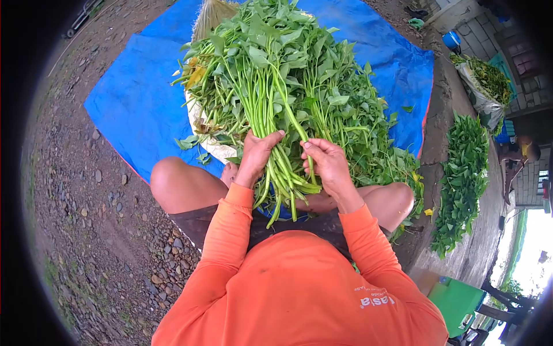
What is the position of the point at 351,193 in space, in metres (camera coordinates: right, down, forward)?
(0.125, 0.031, 0.364)

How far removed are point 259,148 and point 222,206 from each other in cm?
15.6

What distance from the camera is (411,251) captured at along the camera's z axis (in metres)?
0.706

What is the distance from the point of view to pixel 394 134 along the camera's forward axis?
3.025ft

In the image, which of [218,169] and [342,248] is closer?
[342,248]

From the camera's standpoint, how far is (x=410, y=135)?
952mm

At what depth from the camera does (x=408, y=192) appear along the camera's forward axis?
470 millimetres

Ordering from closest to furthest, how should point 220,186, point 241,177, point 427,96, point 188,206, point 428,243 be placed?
point 188,206, point 241,177, point 220,186, point 428,243, point 427,96

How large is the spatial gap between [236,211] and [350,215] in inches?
9.91

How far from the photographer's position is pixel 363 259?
1.182 feet

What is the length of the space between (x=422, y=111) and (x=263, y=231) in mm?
1327

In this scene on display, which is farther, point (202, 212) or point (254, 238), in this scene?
point (254, 238)

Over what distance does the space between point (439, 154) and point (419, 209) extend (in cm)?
38.5

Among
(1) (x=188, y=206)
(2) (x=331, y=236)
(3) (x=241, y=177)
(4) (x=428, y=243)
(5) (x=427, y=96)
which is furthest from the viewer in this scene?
(5) (x=427, y=96)

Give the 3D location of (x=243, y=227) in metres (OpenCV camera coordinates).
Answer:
(-0.112, 0.110, 0.380)

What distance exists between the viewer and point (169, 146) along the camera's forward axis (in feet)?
2.281

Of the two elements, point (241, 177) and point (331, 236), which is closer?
point (241, 177)

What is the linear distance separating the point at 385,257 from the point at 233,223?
0.348 meters

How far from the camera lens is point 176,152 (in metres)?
0.697

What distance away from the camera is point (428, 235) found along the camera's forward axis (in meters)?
0.662

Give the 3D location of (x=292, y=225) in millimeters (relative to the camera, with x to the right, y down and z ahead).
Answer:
(0, 139, 517)

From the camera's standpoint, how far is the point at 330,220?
556 mm

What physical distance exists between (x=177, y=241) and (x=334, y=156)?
0.791 meters
